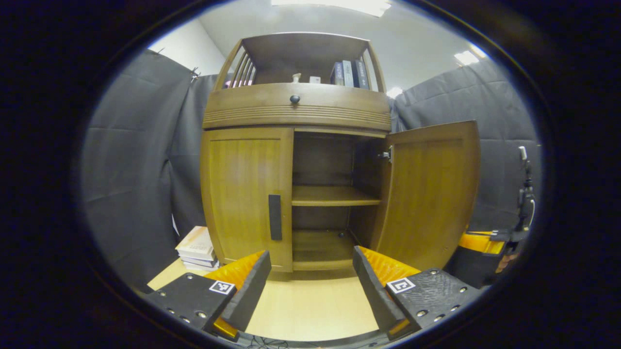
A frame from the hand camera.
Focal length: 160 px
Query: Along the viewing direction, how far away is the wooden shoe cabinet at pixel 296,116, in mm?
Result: 388 mm
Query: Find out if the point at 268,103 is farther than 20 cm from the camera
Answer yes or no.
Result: yes
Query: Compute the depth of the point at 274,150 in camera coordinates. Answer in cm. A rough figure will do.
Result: 40 cm
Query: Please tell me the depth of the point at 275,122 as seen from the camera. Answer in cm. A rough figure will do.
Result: 39 cm
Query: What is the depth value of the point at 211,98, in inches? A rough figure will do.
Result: 14 in
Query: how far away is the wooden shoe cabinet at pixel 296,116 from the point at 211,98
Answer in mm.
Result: 296 mm
